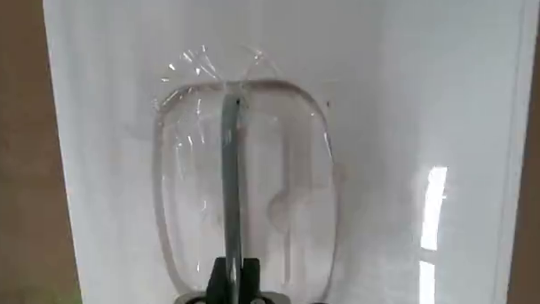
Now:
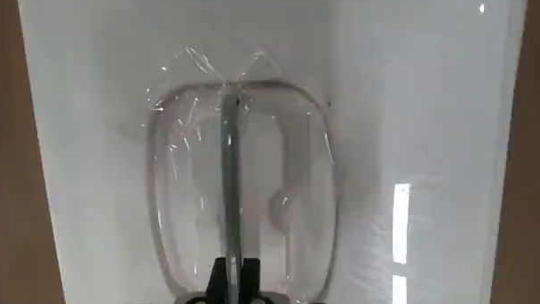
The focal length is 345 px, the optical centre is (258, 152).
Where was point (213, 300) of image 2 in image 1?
on the gripper
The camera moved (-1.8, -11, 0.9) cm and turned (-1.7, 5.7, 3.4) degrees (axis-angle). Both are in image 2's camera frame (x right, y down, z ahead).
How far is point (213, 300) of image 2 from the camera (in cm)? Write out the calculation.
Same point in image 1: it moves with the camera, so can't triangulate
Estimated depth ≈ 11.4 cm
